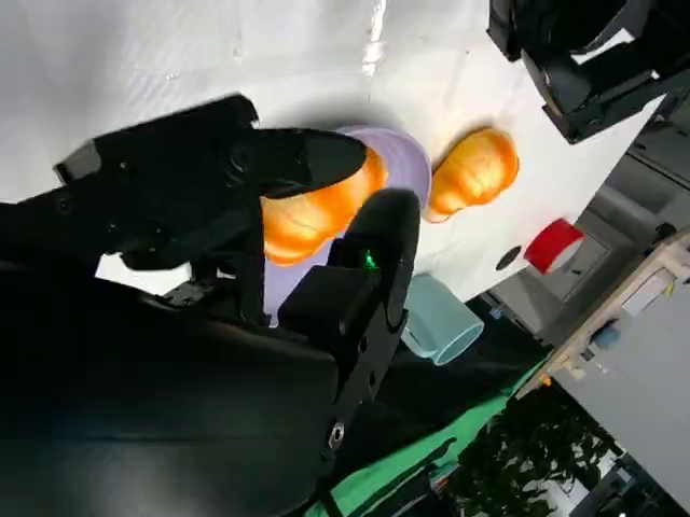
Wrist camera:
deeper of the surface at (9, 186) and the surface at (526, 469) = surface at (526, 469)
plate (x, y) = (415, 163)
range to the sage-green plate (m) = no sage-green plate visible
distance between the surface at (548, 172) and the surface at (630, 240) (m) = 1.644
